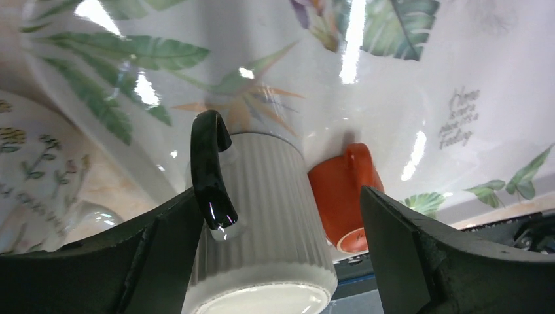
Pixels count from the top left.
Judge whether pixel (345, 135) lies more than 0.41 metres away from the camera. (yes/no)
No
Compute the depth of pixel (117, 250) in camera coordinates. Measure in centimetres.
7.0 centimetres
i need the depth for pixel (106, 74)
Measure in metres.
0.145 metres
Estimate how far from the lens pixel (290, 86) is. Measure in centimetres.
16.9 centimetres
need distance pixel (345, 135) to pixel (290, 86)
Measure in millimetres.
60 millimetres
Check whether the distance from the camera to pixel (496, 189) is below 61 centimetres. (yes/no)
Yes
